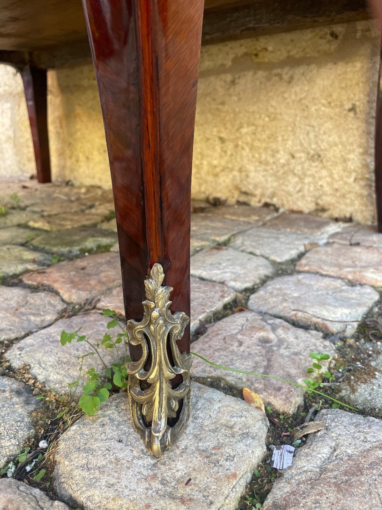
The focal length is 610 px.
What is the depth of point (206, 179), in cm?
81.1
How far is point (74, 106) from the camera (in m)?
0.965
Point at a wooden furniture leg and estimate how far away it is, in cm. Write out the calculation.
Position in the image: (37, 117)
Endpoints: (31, 65), (45, 181)
Apparent size = sqrt((45 - 31)**2 + (181 - 65)**2) = 117 px
Actual size ~ 17.8 cm
Distance from the camera = focal length * actual size / apparent size = 610 * 17.8 / 117 = 92.8 cm
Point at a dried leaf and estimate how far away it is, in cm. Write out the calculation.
Position in the image: (307, 429)
Endpoints: (292, 434), (324, 423)
Apparent size = sqrt((324 - 292)**2 + (434 - 423)**2) = 34 px
Actual size ~ 1.8 cm
Distance from the camera = focal length * actual size / apparent size = 610 * 1.8 / 34 = 32.3 cm
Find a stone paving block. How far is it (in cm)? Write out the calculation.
Position in the image: (260, 356)
Endpoints: (194, 342), (326, 362)
Apparent size = sqrt((326 - 194)**2 + (362 - 342)**2) = 134 px
Actual size ~ 8.8 cm
Distance from the camera = focal length * actual size / apparent size = 610 * 8.8 / 134 = 40.1 cm
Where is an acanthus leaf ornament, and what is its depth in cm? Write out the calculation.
Position in the image: (160, 369)
Endpoints: (157, 263), (158, 456)
Apparent size = sqrt((158 - 157)**2 + (456 - 263)**2) = 193 px
Actual size ~ 9.9 cm
Distance from the camera = focal length * actual size / apparent size = 610 * 9.9 / 193 = 31.3 cm
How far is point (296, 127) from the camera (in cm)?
70.7
